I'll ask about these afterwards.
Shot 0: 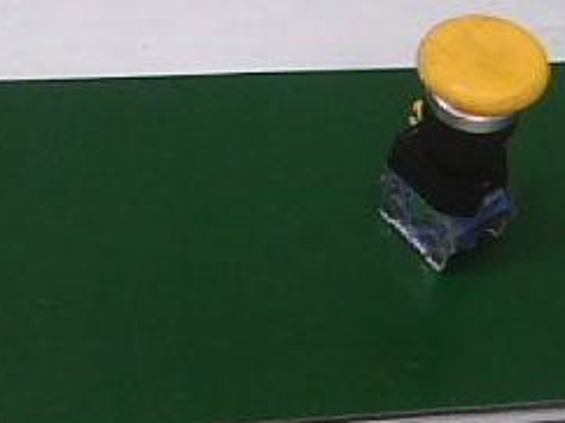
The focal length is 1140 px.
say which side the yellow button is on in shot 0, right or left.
right
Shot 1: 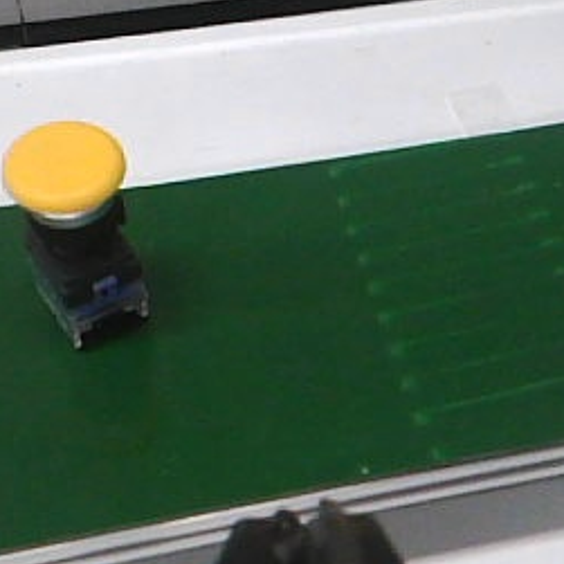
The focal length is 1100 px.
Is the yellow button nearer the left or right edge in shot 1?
left
